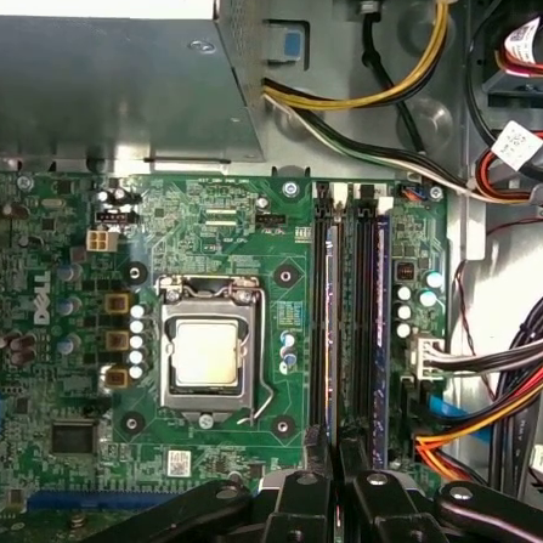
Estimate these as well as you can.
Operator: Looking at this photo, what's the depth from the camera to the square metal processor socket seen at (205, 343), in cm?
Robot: 23.4 cm or so.
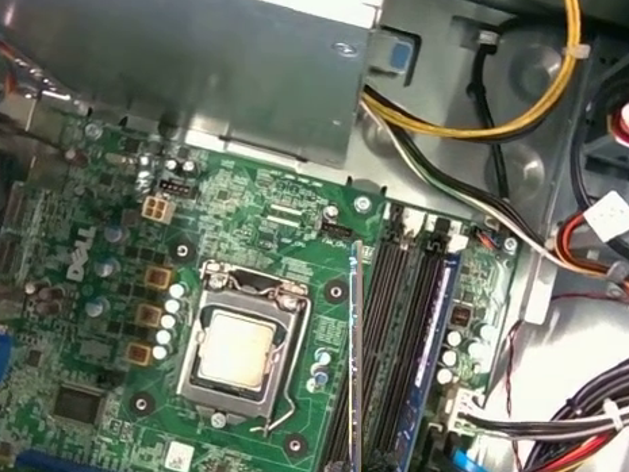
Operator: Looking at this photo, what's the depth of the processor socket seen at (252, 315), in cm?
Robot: 24.9 cm or so.
